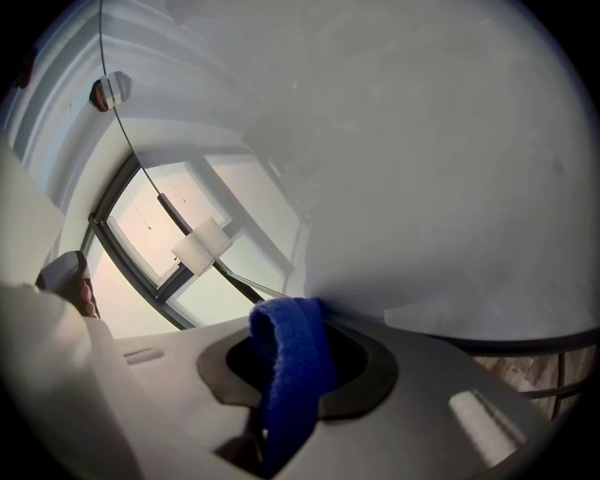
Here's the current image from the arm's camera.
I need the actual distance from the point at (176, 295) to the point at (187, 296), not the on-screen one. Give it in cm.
9.5 cm
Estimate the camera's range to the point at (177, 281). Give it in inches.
34.0 in
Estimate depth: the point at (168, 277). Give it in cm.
85.7 cm
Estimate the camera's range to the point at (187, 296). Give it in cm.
93.2 cm
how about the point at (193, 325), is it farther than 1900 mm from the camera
No
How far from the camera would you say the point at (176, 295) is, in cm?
88.8 cm
